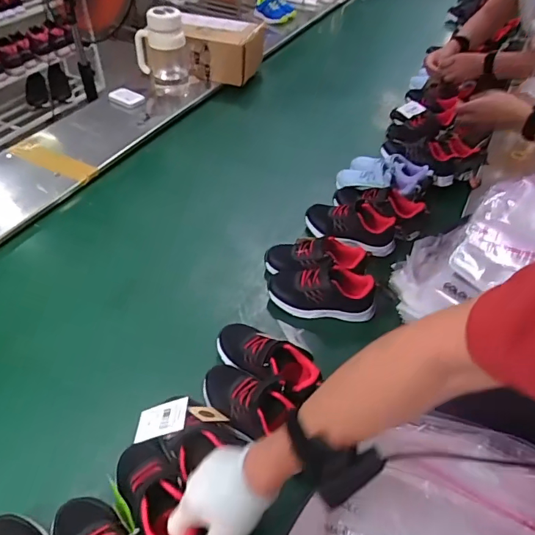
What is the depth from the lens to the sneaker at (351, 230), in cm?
94.2
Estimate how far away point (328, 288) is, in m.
0.78
